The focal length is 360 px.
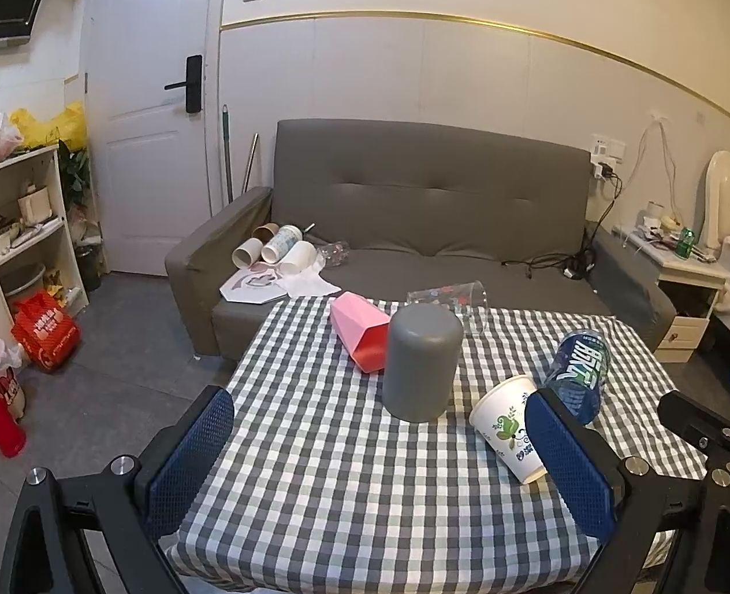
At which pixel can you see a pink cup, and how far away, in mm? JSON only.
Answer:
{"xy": [360, 329], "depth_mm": 377}

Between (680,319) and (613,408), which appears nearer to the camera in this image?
(613,408)

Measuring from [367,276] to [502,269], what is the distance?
0.46 meters

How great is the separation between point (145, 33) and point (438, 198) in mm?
1522

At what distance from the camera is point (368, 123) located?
1.13 metres

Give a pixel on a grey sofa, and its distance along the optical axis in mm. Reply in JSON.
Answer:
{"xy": [425, 216], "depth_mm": 1179}

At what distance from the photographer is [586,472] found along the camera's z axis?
2.69 inches

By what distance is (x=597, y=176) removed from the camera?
1.07 meters

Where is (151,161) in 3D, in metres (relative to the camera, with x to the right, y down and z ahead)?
(-1.001, -0.618, 1.349)

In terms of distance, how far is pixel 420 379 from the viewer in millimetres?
305

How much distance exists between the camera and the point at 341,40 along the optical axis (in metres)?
1.04

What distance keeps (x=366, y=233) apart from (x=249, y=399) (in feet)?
3.09

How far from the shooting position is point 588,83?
3.163 feet

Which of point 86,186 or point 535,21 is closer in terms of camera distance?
point 535,21

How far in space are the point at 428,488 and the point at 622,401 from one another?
0.887 ft

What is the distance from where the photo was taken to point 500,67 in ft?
3.31

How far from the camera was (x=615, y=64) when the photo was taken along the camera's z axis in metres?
0.90

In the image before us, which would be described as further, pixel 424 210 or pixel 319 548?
pixel 424 210

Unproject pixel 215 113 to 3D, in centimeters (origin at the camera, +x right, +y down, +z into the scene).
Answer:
(-61.7, -74.0, 122.1)

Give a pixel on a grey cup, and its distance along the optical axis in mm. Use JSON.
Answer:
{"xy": [421, 362], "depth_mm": 297}
